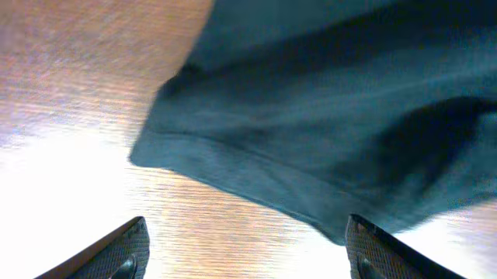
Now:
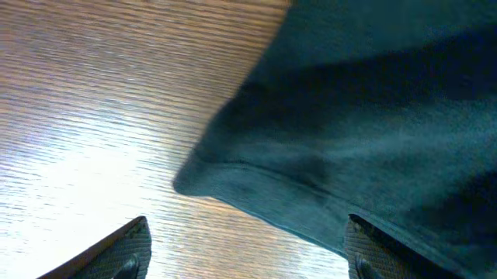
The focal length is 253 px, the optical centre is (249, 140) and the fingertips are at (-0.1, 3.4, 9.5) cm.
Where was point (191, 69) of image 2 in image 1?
[137, 56]
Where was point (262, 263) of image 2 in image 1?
[216, 228]
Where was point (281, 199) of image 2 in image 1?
[225, 165]
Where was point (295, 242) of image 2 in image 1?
[243, 206]
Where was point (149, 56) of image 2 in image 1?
[99, 46]
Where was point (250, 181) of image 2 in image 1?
[197, 151]
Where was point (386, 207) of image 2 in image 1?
[312, 165]
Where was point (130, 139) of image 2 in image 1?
[88, 121]
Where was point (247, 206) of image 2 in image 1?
[197, 174]
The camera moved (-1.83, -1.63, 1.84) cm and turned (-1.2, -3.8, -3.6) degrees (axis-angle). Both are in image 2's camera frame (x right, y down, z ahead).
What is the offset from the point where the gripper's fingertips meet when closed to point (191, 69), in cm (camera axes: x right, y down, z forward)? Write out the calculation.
In image 1: (137, 56)
Lens distortion: small
With the camera's turn undone = (137, 56) rotated by (1.2, 3.8, 3.6) degrees = (161, 46)
Disparity in x = 161 - 191 = -30 px
Pixels from centre = 161 - 249 = -88 px
Depth = (focal length * move right - pixels from centre * move ahead) / disparity = (253 * (-1.83) - (-88) * 1.84) / (-30) = (-462.99 - (-161.92)) / (-30) = -301.07 / (-30) = 10.0 cm
Right of the camera = (x - centre x) * depth / focal length = (191 - 249) * 10.0 / 253 = -2.3 cm
Down from the camera = (y - centre y) * depth / focal length = (69 - 140) * 10.0 / 253 = -2.8 cm
From the fingertips = (right, down, depth) - fingertips = (-2.3, -2.8, 10.0) - (-0.1, 3.4, 9.5) = (-2.2, -6.2, 0.5) cm
Would the fingertips close on that exact spot? no
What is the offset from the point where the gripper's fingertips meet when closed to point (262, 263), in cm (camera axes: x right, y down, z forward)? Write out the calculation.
In image 1: (216, 228)
Lens distortion: small
With the camera's turn undone = (216, 228) rotated by (1.2, 3.8, 3.6) degrees = (228, 220)
Disparity in y = 220 - 263 = -43 px
Pixels from centre = 220 - 140 = 80 px
Depth = (focal length * move down - pixels from centre * move ahead) / disparity = (253 * (-1.63) - 80 * 1.84) / (-43) = (-412.39 - 147.2) / (-43) = -559.59 / (-43) = 13.0 cm
Right of the camera = (x - centre x) * depth / focal length = (262 - 249) * 13.0 / 253 = 0.7 cm
Down from the camera = (y - centre y) * depth / focal length = (263 - 140) * 13.0 / 253 = 6.3 cm
From the fingertips = (right, down, depth) - fingertips = (0.7, 6.3, 13.0) - (-0.1, 3.4, 9.5) = (0.8, 2.9, 3.5) cm
Would the fingertips close on that exact spot? no
